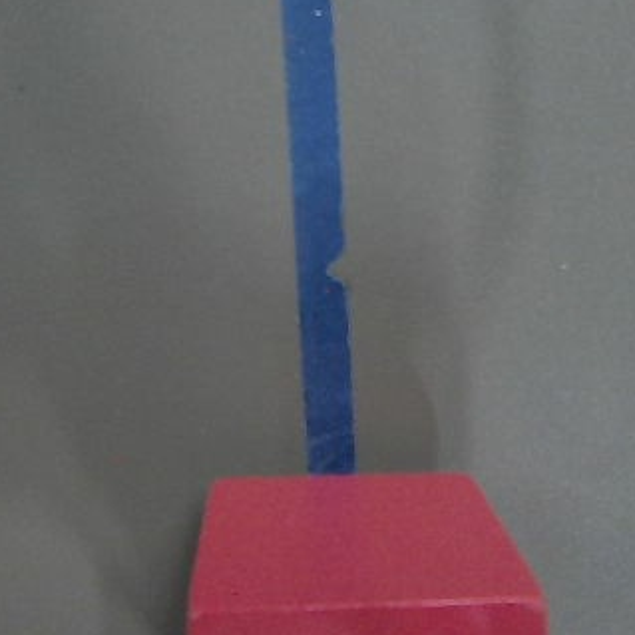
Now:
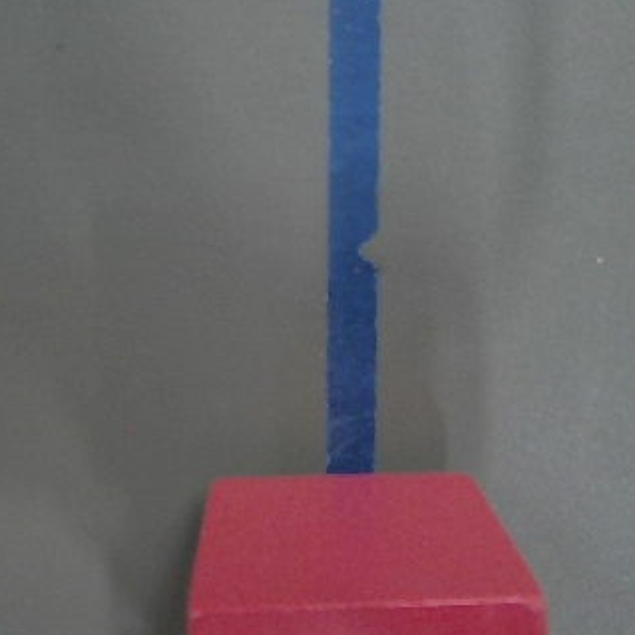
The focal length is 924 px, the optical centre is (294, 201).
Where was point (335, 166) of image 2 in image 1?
[298, 188]
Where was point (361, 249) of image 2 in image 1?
[329, 269]
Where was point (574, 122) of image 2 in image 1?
[531, 132]
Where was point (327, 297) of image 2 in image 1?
[299, 318]
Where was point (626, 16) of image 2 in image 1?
[575, 25]
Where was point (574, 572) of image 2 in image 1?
[559, 575]
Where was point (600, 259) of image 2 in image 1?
[565, 265]
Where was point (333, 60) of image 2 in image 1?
[290, 85]
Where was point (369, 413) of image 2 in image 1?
[347, 429]
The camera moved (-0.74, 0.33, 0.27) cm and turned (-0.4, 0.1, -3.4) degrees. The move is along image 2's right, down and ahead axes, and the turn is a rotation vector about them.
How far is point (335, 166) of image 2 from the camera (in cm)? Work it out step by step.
In image 1: (298, 188)
Lens distortion: small
Without the rotation = (298, 188) rotated by (0.4, -0.1, 3.4) degrees = (297, 182)
Parallax in x = 297 − 335 = -38 px
Pixels from centre = 297 − 294 = 3 px
Depth = (focal length × move right − pixels from centre × move ahead) / parallax = (924 × (-0.74) − 3 × 0.27) / (-38) = (-683.76 − 0.81) / (-38) = -684.57 / (-38) = 18.0 cm
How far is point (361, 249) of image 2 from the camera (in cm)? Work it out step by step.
In image 1: (329, 269)
Lens distortion: small
Without the rotation = (329, 269) rotated by (0.4, -0.1, 3.4) degrees = (323, 264)
Parallax in x = 323 − 361 = -38 px
Pixels from centre = 323 − 294 = 29 px
Depth = (focal length × move right − pixels from centre × move ahead) / parallax = (924 × (-0.74) − 29 × 0.27) / (-38) = (-683.76 − 7.83) / (-38) = -691.59 / (-38) = 18.2 cm
